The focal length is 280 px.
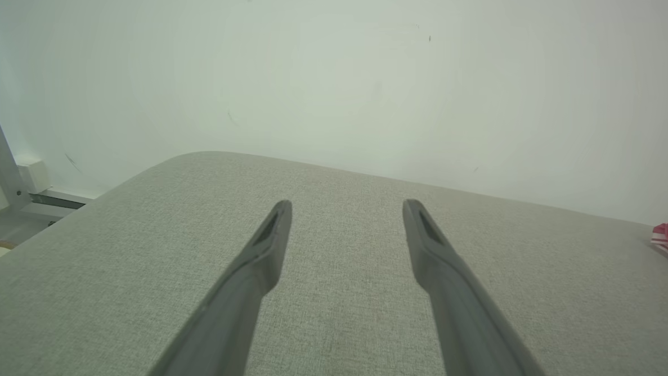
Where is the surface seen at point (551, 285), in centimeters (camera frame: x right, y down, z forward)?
(23.3, 10.3, 27.0)

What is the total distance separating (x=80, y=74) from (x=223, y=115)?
0.341m

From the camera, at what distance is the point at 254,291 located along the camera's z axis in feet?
0.253

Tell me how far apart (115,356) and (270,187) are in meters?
0.250

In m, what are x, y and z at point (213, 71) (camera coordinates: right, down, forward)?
(-0.261, -0.252, 0.603)

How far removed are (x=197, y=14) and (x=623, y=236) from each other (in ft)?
2.875

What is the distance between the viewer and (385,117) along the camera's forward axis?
0.608m

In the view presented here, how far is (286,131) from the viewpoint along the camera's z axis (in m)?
0.644

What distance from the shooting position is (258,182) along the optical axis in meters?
0.405

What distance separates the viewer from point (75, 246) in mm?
265

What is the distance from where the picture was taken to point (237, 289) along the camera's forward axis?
71 millimetres

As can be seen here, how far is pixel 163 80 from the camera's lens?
62.0 cm

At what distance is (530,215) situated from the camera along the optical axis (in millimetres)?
427

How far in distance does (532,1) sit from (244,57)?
0.568 meters

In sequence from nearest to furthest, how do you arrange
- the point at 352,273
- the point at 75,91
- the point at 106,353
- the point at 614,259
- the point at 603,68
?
the point at 106,353 < the point at 352,273 < the point at 614,259 < the point at 603,68 < the point at 75,91

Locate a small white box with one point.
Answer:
(33,175)

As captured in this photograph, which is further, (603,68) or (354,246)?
(603,68)

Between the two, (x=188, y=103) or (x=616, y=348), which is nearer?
(x=616, y=348)
